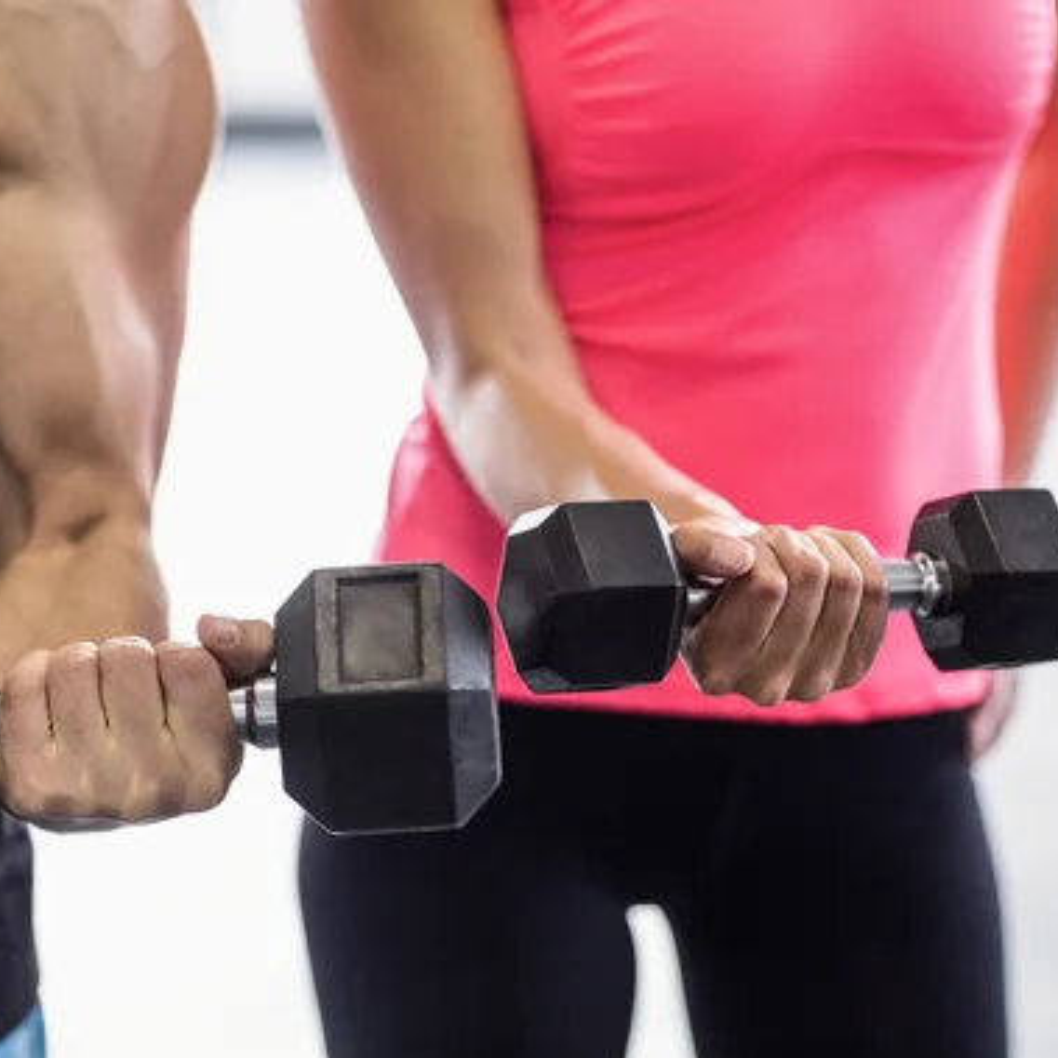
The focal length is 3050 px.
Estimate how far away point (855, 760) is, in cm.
154.5
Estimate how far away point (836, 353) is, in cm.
151.5
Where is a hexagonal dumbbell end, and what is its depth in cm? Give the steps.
Position in the image: (386, 699)
Edges: (372, 568), (400, 830)
Size in the image = √((400 - 372)² + (830 - 568)²) = 263 px
Real size ≈ 10.1 cm
Depth = focal length · real size / size in the image = 3050 · 10.1 / 263 = 117.1 cm
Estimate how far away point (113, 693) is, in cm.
121.1
